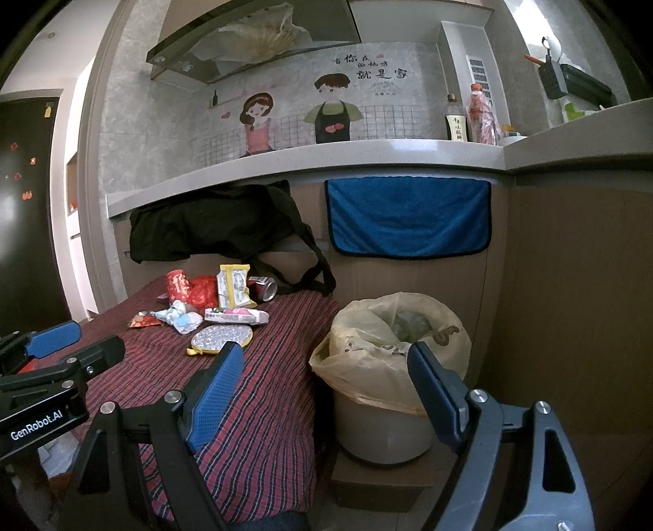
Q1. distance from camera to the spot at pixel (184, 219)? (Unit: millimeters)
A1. 630 millimeters.

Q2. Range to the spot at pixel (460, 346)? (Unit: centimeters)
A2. 33.2 centimeters.

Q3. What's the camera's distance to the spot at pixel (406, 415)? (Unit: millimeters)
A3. 334 millimeters.

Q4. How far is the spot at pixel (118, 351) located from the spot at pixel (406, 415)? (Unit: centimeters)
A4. 37.8 centimeters.

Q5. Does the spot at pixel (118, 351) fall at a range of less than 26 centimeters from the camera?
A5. Yes.

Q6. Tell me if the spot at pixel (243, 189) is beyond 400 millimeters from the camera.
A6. Yes.

